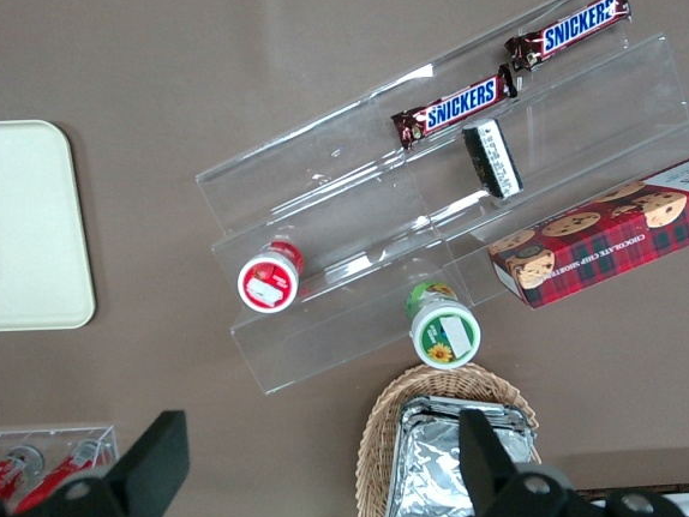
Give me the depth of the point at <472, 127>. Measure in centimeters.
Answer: 42.2 cm.
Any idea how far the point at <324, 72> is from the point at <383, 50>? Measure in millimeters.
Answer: 69 mm.
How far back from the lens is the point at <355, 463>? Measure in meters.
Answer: 0.642 m.
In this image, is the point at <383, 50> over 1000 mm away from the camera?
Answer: No.
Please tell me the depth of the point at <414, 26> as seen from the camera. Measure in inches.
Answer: 20.2 in.
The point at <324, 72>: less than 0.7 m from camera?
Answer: Yes.
